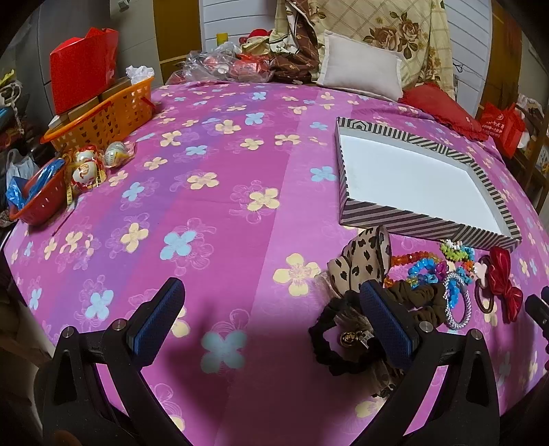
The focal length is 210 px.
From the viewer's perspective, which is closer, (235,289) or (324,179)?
(235,289)

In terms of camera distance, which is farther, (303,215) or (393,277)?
(303,215)

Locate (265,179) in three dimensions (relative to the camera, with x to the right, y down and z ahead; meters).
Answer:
(-0.008, -0.057, 0.263)

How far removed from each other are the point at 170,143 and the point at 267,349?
36.4 centimetres

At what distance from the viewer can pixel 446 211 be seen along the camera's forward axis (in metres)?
0.228

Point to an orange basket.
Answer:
(103, 117)

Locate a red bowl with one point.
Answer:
(41, 202)

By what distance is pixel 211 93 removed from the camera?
1.871 ft

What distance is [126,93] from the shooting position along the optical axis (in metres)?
0.328

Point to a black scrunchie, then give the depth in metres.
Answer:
(343,347), 0.134 metres

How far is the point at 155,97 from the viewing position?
53.1cm

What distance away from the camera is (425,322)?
0.063 meters

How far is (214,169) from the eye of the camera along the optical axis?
281mm

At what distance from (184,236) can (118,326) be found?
0.151 m

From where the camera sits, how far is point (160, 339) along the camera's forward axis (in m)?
0.073

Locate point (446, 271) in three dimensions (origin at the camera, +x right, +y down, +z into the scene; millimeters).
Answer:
(178, 47, 156)

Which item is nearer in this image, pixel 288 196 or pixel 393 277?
pixel 393 277

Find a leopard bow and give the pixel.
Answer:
[364,261]

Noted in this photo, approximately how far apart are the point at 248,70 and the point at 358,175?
2.545 ft

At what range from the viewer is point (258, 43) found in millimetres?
751

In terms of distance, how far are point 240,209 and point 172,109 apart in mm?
455
